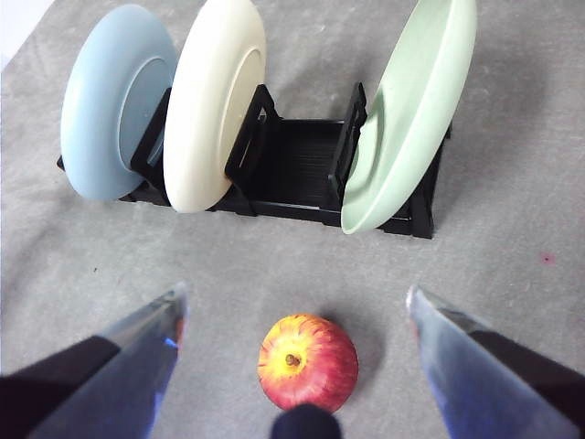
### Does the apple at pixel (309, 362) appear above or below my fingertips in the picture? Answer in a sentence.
In the picture, the apple at pixel (309, 362) is below the fingertips.

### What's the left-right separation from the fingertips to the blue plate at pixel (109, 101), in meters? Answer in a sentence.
The off-center distance of the blue plate at pixel (109, 101) from the gripper centerline is 0.162 meters to the left.

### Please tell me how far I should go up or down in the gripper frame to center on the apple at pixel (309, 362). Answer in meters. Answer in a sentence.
In the gripper frame, the vertical correction needed to align with the apple at pixel (309, 362) is 0.119 meters down.

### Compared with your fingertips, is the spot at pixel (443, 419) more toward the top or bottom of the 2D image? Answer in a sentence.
The spot at pixel (443, 419) is nearer the bottom of the 2D image than the fingertips.

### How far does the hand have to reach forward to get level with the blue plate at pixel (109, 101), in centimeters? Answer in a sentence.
The approach-axis offset between the TCP and the blue plate at pixel (109, 101) is 25.1 centimeters.

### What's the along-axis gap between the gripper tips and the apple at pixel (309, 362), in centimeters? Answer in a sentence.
Projected onto the approach axis, the distance from the fingertips to the apple at pixel (309, 362) comes to 10.9 centimeters.

